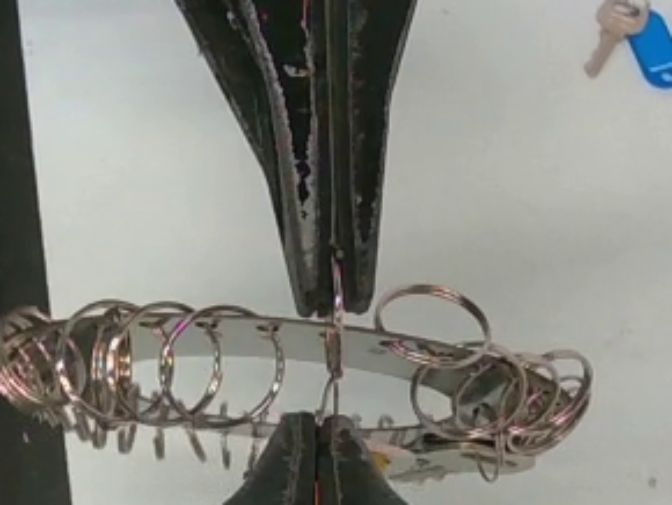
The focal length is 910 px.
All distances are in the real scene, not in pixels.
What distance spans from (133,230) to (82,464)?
0.362ft

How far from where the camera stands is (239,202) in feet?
1.419

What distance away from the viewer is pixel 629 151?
0.464m

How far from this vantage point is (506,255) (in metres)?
0.434

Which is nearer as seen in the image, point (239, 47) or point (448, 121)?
point (239, 47)

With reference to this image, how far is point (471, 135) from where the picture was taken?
459mm

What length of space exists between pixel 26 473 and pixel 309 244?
0.266m

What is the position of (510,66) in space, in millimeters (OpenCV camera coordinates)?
(90, -96, 478)

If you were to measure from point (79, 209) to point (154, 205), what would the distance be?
0.034m

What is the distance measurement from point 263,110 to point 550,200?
31.4cm

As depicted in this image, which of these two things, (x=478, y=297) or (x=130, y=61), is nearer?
(x=478, y=297)

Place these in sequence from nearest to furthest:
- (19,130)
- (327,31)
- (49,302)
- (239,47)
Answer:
(327,31) < (239,47) < (49,302) < (19,130)

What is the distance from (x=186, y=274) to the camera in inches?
16.37

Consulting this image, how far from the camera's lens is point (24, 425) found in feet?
1.256

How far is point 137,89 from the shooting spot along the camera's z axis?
0.453 m

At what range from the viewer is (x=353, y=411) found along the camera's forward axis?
0.396m

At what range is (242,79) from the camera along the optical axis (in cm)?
17.3

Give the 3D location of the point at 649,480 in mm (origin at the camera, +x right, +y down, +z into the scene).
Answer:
(139, 101, 396)

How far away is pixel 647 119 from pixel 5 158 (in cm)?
32.1

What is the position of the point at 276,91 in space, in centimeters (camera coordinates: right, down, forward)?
(-1.0, -2.6, 14.8)

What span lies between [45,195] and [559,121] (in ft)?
0.839

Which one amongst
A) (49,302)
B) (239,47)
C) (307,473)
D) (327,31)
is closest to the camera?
(307,473)

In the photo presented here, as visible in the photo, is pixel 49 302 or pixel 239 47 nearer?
pixel 239 47
